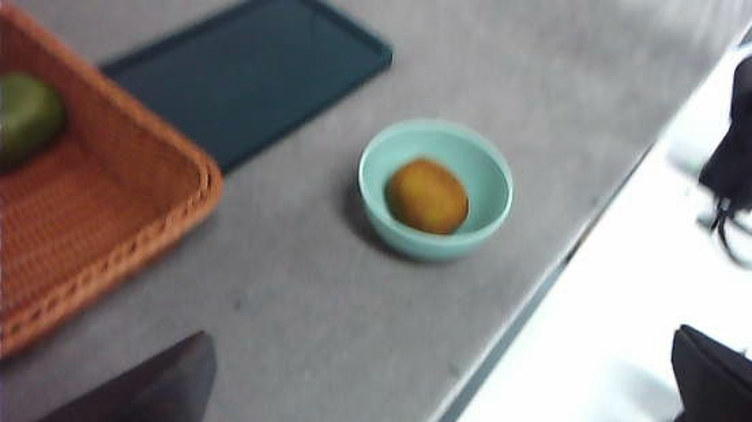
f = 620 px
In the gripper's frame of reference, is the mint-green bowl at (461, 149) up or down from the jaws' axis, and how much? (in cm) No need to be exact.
down by 7 cm
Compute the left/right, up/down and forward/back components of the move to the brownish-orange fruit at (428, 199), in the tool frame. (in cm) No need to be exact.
left by 1 cm / down by 10 cm / forward by 34 cm
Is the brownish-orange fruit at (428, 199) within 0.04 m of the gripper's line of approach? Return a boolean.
false
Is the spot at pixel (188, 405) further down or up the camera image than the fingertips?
down
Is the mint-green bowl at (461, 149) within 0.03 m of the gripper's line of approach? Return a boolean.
false
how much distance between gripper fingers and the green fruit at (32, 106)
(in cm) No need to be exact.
about 44 cm
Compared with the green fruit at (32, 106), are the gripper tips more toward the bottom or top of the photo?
bottom
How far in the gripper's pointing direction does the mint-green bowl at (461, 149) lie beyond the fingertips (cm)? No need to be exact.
about 39 cm
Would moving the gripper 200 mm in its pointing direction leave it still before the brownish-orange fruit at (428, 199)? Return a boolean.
true
